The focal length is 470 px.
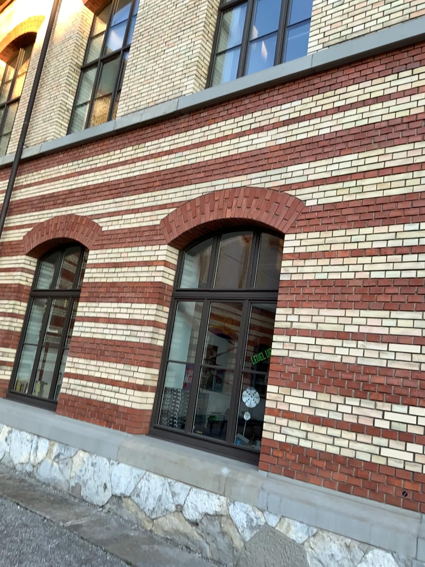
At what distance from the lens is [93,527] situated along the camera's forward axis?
4.59 meters

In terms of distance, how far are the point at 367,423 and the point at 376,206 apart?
193 centimetres

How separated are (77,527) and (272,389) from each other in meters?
2.31

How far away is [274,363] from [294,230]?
1364 millimetres

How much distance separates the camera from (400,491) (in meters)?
3.63

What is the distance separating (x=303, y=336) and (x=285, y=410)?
0.70 meters

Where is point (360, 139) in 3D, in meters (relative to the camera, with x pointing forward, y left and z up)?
(4.65, -1.47, 1.36)

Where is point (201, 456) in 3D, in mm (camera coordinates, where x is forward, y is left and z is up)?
(4801, 105, -1824)

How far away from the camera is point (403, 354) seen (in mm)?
3873

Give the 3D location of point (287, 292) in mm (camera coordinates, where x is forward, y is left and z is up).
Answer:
(4703, -760, -149)

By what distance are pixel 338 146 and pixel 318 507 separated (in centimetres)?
338

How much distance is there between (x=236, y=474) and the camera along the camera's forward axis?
14.6 ft

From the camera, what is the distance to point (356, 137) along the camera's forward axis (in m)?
4.70

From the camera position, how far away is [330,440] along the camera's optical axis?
4.08 metres

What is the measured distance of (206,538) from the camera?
4.42 metres

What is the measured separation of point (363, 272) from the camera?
427 centimetres

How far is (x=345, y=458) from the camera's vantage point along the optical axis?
3951mm
